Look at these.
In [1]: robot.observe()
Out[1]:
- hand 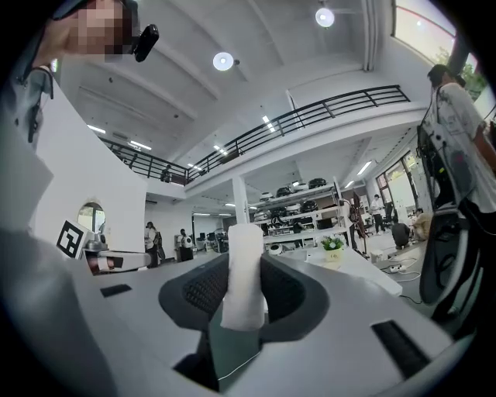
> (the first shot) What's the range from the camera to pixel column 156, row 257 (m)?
Pixel column 156, row 257 sits about 2.95m away.
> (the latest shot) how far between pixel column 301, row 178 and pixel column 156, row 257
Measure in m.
Around 5.47m, point to point.
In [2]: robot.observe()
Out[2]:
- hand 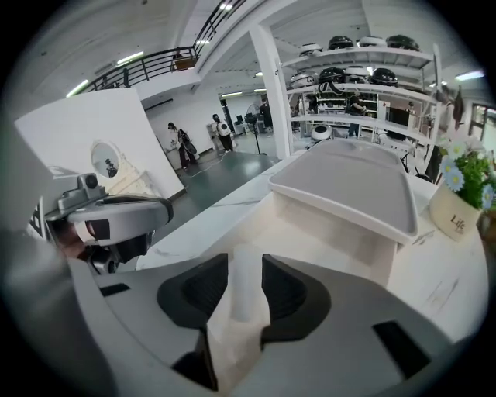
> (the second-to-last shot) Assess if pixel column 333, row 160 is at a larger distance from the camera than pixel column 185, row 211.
No
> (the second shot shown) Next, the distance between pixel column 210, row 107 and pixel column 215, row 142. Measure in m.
roughly 1.49m
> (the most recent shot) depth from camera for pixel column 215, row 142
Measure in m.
4.66m from the camera.
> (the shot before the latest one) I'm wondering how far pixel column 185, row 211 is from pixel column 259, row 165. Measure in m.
Estimated: 4.48m.
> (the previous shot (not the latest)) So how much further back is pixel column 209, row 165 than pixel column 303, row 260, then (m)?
Around 3.23m deeper.
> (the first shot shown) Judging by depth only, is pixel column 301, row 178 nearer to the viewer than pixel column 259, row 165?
No
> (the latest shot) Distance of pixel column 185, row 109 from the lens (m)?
I'd say 3.50m.
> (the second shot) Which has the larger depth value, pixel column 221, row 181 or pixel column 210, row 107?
Pixel column 210, row 107 is farther.
